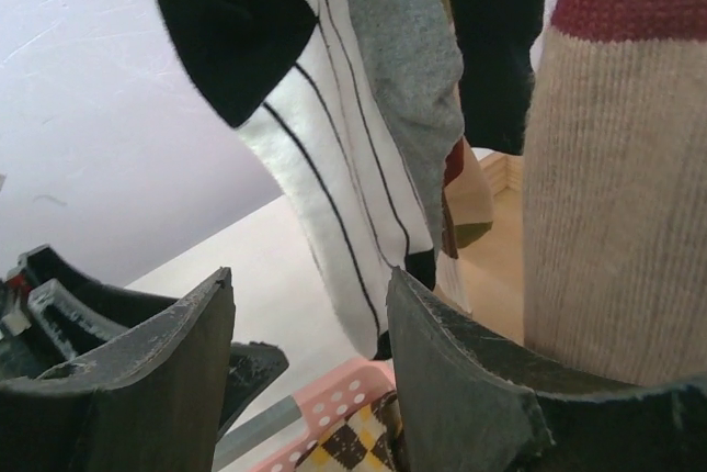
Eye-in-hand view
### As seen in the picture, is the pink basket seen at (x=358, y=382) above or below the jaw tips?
Below.

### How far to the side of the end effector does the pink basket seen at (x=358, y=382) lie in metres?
0.031 m to the right.

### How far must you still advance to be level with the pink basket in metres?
0.039 m.

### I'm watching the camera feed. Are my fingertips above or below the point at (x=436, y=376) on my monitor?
Above.

